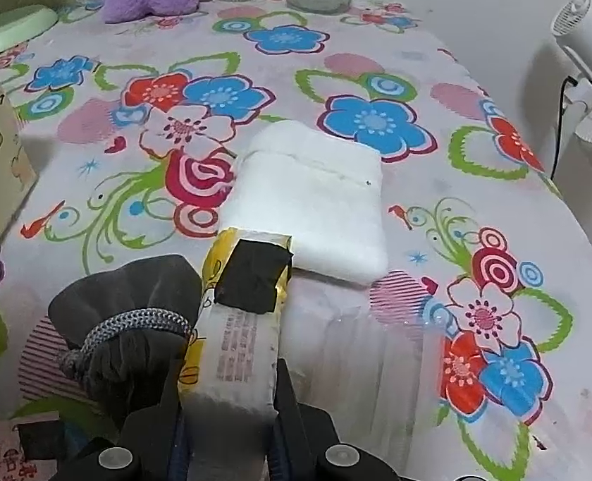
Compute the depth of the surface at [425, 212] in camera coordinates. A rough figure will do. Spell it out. Twenty-three centimetres
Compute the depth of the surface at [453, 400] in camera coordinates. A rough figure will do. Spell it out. Sixteen centimetres
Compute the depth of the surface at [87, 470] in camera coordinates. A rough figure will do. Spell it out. Seven centimetres
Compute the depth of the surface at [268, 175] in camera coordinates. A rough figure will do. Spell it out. Twenty centimetres
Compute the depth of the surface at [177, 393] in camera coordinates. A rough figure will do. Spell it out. Ten centimetres
